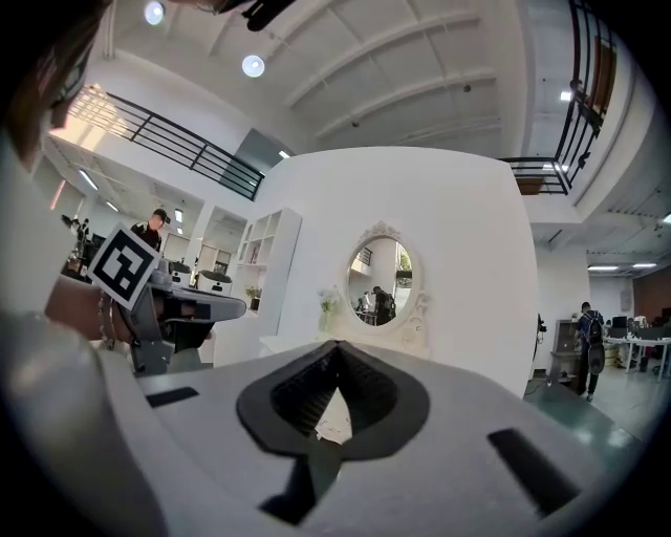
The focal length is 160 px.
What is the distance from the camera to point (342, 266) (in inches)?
44.16

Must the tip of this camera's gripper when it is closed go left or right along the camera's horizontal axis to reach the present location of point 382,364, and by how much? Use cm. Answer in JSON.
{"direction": "right", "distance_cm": 3.1}

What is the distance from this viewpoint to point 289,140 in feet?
13.091

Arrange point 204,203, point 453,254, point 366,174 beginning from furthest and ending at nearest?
1. point 204,203
2. point 366,174
3. point 453,254

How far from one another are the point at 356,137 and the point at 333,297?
5.281m

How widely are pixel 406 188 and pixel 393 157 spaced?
402mm

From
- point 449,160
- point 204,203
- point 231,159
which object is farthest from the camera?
point 231,159

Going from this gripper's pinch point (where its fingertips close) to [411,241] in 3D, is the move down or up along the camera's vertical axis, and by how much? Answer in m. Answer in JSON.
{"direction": "up", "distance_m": 0.189}

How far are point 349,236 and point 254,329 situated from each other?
116.6 centimetres

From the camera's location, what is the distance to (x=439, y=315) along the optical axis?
2.350ft

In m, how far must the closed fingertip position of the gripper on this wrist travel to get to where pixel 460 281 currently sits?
0.873

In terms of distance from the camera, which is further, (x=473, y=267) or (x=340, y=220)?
(x=340, y=220)

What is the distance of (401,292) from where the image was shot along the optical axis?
2.850 feet

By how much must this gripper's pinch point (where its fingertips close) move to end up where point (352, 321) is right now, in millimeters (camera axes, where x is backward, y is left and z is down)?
(-851, -103, 309)

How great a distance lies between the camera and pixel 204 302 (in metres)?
0.147

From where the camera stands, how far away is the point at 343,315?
1.016 meters

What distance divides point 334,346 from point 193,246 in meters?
3.509

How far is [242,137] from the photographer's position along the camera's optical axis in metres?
3.207

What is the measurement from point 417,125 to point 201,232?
5.936 m

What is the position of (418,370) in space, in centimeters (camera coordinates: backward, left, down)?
(-6.5, -4.1, 5.4)

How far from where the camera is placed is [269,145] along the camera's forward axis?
3883mm

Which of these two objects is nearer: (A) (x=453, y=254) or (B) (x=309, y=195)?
(A) (x=453, y=254)

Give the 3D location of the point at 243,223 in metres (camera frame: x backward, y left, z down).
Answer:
(-3.341, 2.205, -0.944)

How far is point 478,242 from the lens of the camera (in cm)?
67.5

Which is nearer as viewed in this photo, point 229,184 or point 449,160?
point 449,160

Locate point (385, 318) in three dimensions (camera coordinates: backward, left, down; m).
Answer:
(-0.877, -0.280, 0.318)

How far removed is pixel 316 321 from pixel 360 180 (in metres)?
1.264
